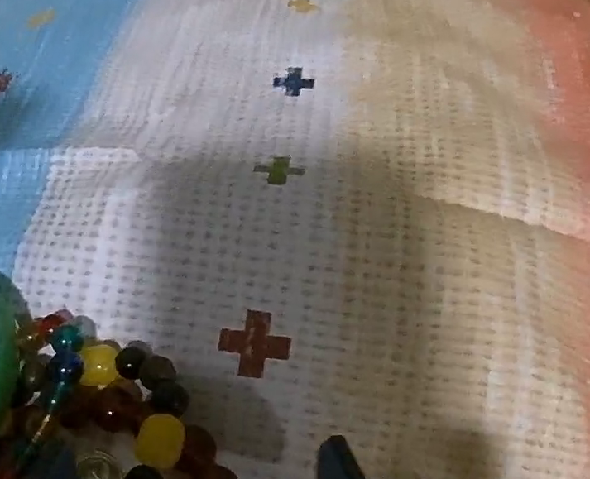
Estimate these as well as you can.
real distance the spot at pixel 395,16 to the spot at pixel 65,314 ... 0.201 meters
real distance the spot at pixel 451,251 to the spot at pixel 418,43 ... 0.111 meters
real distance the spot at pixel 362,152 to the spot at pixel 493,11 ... 0.144 meters
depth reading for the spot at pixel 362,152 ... 0.182 meters
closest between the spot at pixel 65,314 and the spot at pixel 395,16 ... the spot at pixel 65,314
